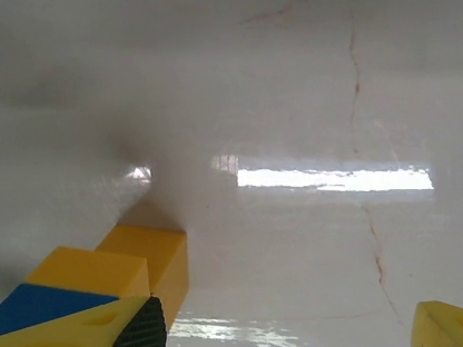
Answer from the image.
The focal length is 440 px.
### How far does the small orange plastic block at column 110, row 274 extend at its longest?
about 33 millimetres

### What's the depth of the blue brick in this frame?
about 120 millimetres

